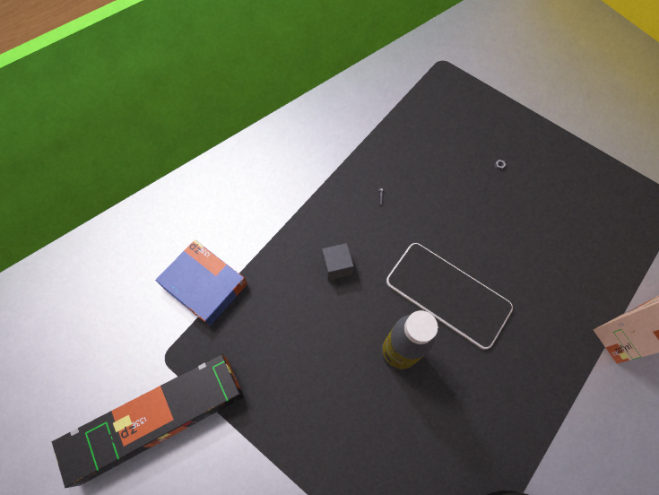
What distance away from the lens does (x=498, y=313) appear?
584mm

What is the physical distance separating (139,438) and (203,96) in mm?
555

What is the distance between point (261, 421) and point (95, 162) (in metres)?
0.51

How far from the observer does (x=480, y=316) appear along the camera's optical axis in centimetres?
58.3

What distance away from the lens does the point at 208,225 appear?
634 millimetres

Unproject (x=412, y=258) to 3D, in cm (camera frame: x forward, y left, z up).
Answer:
(61.1, -11.1, -1.5)

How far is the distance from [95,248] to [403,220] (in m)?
0.42

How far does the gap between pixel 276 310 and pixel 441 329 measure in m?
0.21

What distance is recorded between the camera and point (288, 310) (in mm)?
589

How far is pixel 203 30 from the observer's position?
69.1 cm

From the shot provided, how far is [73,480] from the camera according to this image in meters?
0.48

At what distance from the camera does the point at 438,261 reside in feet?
2.00

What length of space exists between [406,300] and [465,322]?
0.255 ft

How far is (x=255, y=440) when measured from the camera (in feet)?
1.73

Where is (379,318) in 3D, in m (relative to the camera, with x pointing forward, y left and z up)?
(0.587, -0.064, -0.091)

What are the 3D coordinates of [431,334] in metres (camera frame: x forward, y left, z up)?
(0.439, -0.097, -0.083)

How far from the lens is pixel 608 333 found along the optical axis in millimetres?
562

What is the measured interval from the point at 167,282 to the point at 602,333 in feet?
1.78
